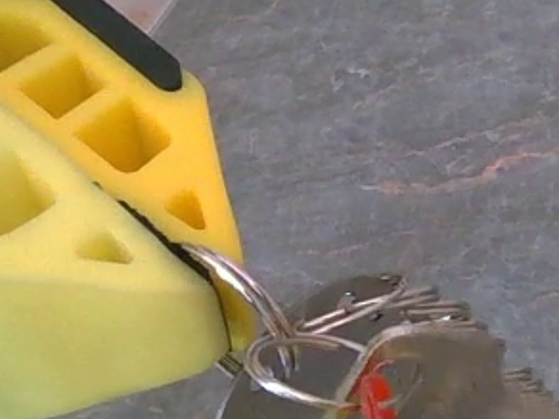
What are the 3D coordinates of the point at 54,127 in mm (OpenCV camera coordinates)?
(-30, -11, 108)

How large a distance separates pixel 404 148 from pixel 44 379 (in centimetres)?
46.3

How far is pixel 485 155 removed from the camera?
0.50 meters

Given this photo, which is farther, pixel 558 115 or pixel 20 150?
pixel 558 115

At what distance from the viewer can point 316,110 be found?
24.38 inches

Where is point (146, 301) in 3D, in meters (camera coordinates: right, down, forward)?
(-0.016, 0.011, 0.097)

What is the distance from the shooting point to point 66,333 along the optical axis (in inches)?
3.90

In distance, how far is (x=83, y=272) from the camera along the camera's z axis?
95 mm

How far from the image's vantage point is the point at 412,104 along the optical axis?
22.26 inches

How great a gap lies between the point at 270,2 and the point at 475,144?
30.8 cm

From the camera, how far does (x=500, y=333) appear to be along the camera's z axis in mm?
428

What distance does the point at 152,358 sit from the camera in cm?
10.3

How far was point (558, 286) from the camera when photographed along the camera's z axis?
424 millimetres

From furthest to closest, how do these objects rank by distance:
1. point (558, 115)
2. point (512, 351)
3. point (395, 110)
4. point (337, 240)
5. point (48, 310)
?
point (395, 110) > point (337, 240) > point (558, 115) > point (512, 351) > point (48, 310)

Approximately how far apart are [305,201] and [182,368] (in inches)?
18.52

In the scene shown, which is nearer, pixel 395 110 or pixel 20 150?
pixel 20 150

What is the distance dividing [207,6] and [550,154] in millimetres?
440
